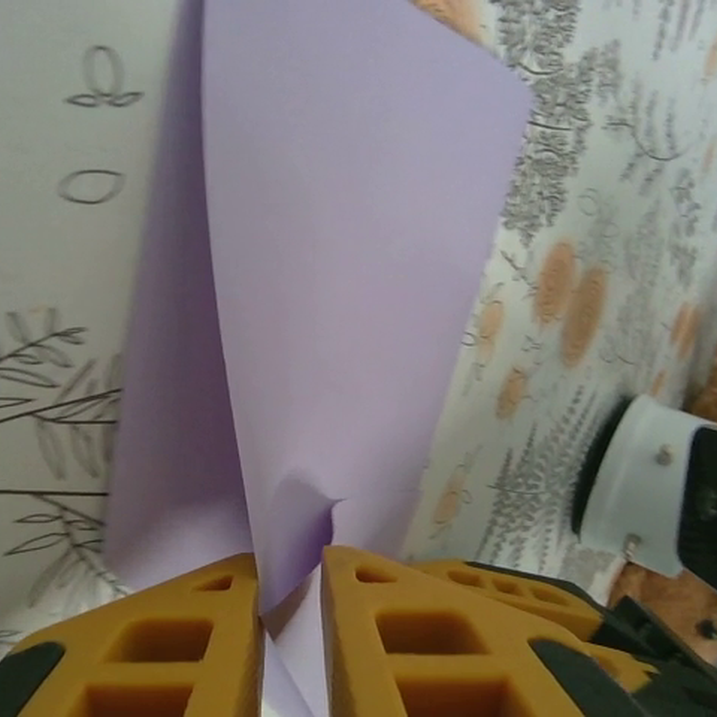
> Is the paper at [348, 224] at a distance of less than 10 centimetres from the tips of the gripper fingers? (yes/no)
yes
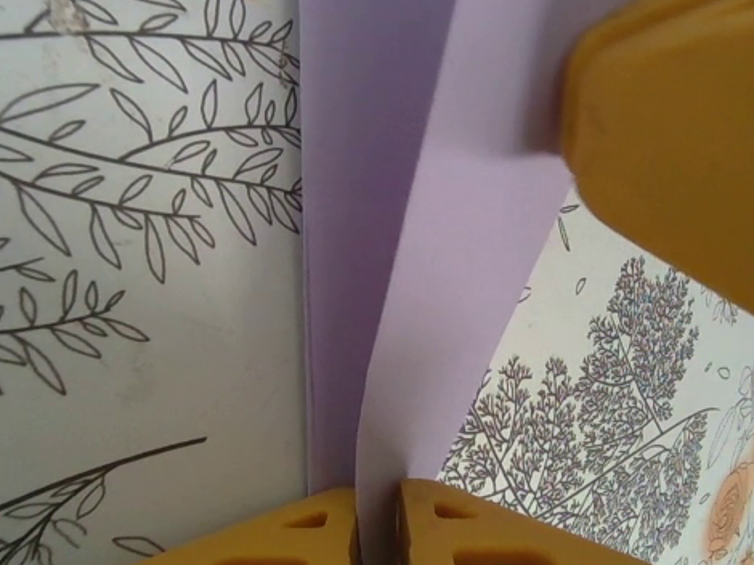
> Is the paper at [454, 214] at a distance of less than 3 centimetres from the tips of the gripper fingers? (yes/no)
no
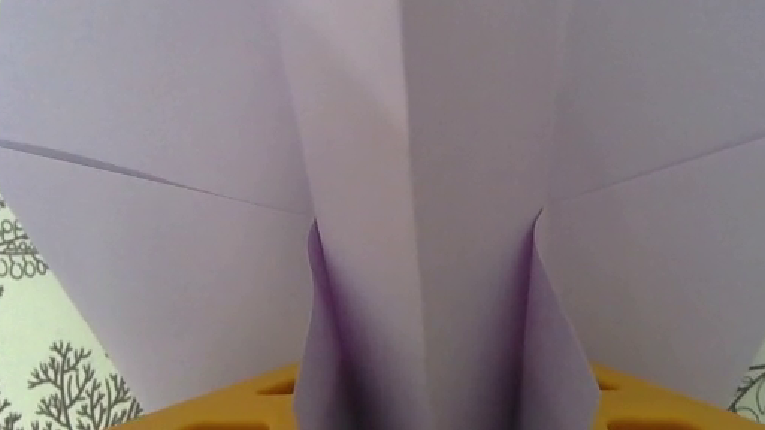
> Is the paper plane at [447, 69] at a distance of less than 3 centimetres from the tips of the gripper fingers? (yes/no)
no
